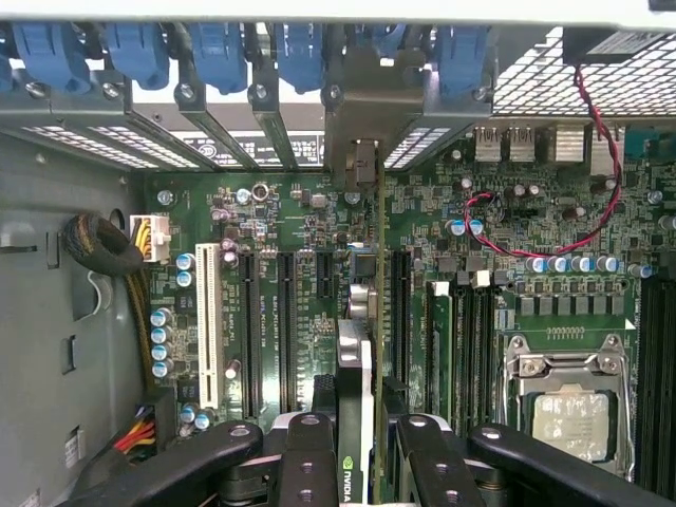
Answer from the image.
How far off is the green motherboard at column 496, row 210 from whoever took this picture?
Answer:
22.6 cm
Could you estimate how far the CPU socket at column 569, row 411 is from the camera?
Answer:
23.0 cm
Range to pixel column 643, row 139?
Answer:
22.1 cm
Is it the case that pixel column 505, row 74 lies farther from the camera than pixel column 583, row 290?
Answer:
nope
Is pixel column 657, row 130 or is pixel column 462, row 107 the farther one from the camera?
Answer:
pixel column 657, row 130
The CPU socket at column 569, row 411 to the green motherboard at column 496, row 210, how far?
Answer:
12.0 cm
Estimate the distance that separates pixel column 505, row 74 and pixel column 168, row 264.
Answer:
18.1 cm
